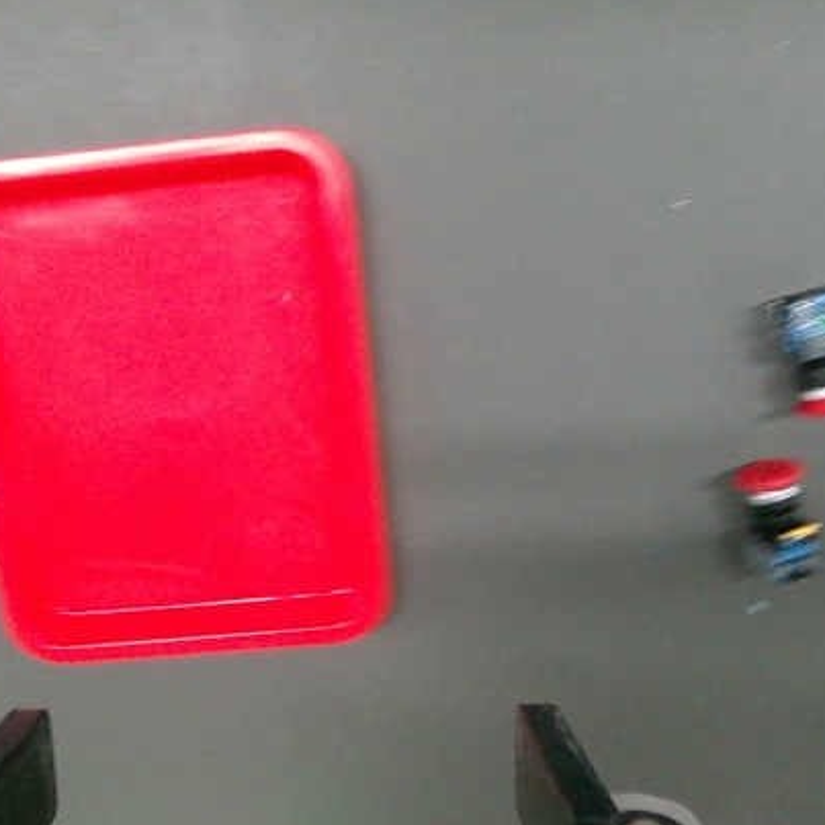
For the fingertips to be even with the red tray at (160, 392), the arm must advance 37.5 cm.
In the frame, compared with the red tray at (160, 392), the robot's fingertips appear lower.
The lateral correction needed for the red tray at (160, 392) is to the left.
